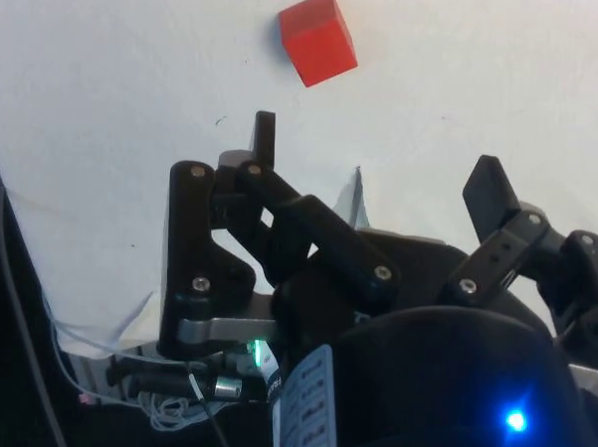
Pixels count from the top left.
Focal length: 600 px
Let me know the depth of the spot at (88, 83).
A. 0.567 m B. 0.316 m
A
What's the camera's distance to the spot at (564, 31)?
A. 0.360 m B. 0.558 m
B
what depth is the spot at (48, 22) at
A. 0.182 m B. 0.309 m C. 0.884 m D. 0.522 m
D
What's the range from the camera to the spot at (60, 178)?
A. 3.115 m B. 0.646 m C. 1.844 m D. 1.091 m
B
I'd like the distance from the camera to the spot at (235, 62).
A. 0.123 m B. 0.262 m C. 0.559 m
C
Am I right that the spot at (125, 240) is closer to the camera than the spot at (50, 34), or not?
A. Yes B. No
B
